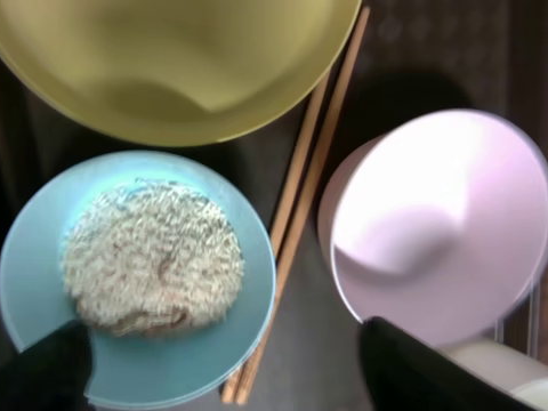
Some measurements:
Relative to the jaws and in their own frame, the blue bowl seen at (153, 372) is 4cm left, 9cm down and 6cm forward.
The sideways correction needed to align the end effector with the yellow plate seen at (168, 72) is 3cm left.
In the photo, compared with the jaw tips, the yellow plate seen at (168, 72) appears higher.
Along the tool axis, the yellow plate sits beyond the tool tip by 13cm.
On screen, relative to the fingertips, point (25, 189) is higher.
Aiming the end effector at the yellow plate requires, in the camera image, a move up.
